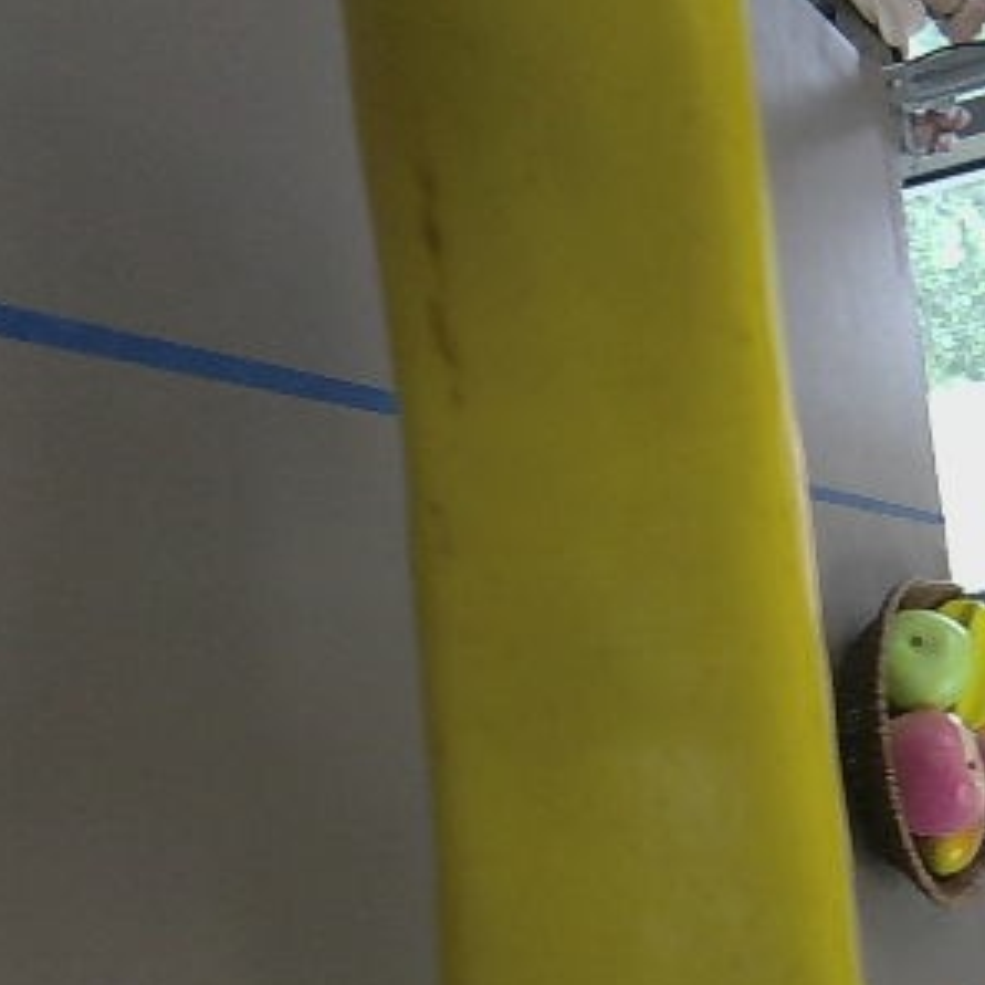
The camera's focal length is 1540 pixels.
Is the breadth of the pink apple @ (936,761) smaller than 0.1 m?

yes

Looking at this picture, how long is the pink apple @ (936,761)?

0.080 m

